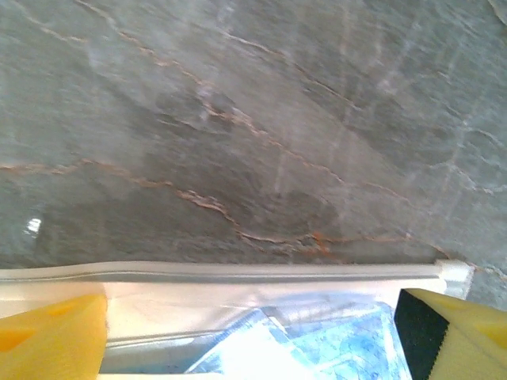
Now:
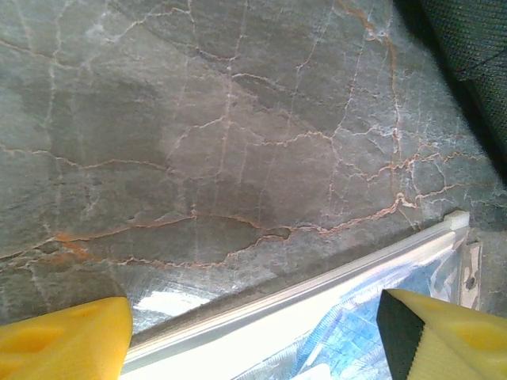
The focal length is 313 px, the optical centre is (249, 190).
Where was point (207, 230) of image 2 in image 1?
[414, 253]
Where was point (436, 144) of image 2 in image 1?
out of view
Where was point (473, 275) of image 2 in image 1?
out of view
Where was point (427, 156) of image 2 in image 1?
out of view
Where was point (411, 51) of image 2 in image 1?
out of view
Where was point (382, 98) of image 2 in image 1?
out of view
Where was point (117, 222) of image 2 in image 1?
[354, 232]
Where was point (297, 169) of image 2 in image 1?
[495, 215]
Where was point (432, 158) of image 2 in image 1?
out of view
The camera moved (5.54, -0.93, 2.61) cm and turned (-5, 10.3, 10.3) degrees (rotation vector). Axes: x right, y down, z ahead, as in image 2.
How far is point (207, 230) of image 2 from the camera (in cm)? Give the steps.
In image 1: (414, 253)
Lens distortion: small
With the camera's turn undone = (414, 253) rotated by (5, -10.3, -10.3) degrees = (352, 198)
Disparity in x = 352 - 207 = 145 px
Pixels from centre = 352 - 249 = 103 px
Depth = (focal length × move right - pixels from centre × move ahead) / disparity = (313 × 5.54 - 103 × 2.61) / 145 = (1734.02 - 268.83) / 145 = 1465.19 / 145 = 10.1 cm
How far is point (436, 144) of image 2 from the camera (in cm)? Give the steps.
In image 1: out of view, so can't triangulate
Depth by eye ≈ 13.6 cm
